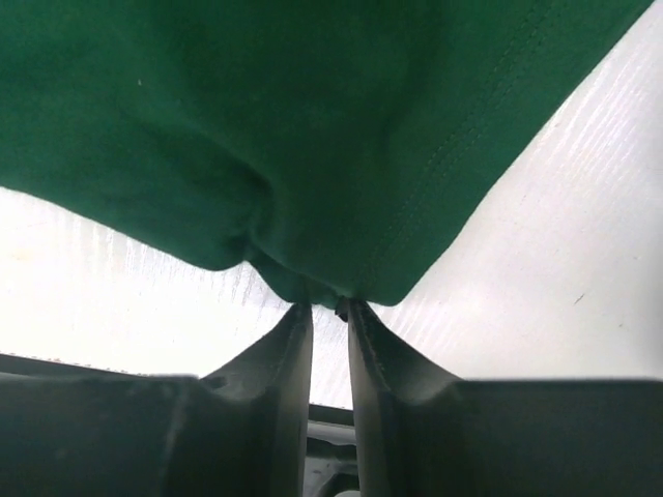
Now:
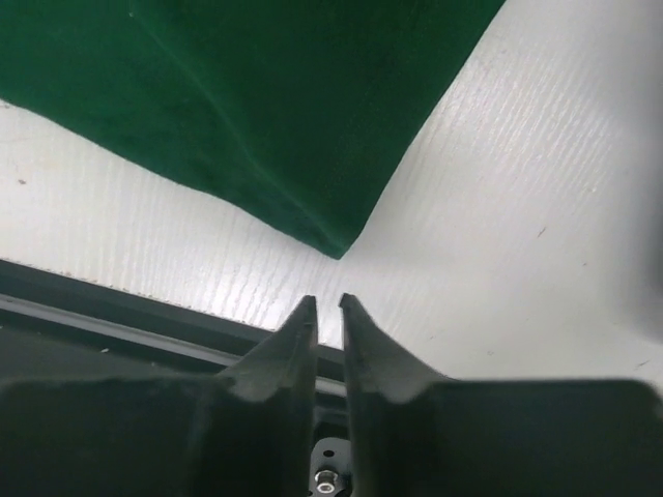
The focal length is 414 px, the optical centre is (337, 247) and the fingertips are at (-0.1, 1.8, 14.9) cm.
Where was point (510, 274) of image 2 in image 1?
[542, 338]
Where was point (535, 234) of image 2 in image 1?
[572, 301]
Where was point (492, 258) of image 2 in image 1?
[525, 324]
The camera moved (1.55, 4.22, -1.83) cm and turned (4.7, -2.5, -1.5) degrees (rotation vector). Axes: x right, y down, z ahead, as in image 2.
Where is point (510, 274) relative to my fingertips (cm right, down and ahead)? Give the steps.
Same point in image 1: (542, 338)
Lens distortion: small
Corrected for the turn = (542, 338) rotated by (-4.7, 2.5, 1.5) degrees = (567, 383)
Shift in y = 383 - 274 = 109 px
Pixels from centre = 383 - 247 = 136 px
Depth = (focal length * move down - pixels from centre * move ahead) / shift = (414 * 4.22 - 136 * (-1.83)) / 109 = (1747.08 - (-248.88)) / 109 = 1995.96 / 109 = 18.3 cm
Right of the camera = (x - centre x) * depth / focal length = (510 - 337) * 18.3 / 414 = 7.6 cm
Down from the camera = (y - centre y) * depth / focal length = (274 - 247) * 18.3 / 414 = 1.2 cm
Offset = (right, down, depth) - fingertips = (7.6, 1.2, 18.3) - (-0.1, 1.8, 14.9) = (7.7, -0.6, 3.4) cm
Between the fingers? no
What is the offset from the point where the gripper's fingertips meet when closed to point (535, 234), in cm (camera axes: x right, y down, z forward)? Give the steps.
Same point in image 1: (572, 301)
Lens distortion: small
Corrected for the turn = (572, 301) rotated by (-4.7, 2.5, 1.5) degrees = (598, 345)
Shift in y = 345 - 234 = 111 px
Pixels from centre = 345 - 247 = 98 px
Depth = (focal length * move down - pixels from centre * move ahead) / shift = (414 * 4.22 - 98 * (-1.83)) / 111 = (1747.08 - (-179.34)) / 111 = 1926.42 / 111 = 17.4 cm
Right of the camera = (x - centre x) * depth / focal length = (535 - 337) * 17.4 / 414 = 8.3 cm
Down from the camera = (y - centre y) * depth / focal length = (234 - 247) * 17.4 / 414 = -0.5 cm
Offset = (right, down, depth) - fingertips = (8.3, -0.5, 17.4) - (-0.1, 1.8, 14.9) = (8.4, -2.3, 2.5) cm
Between the fingers? no
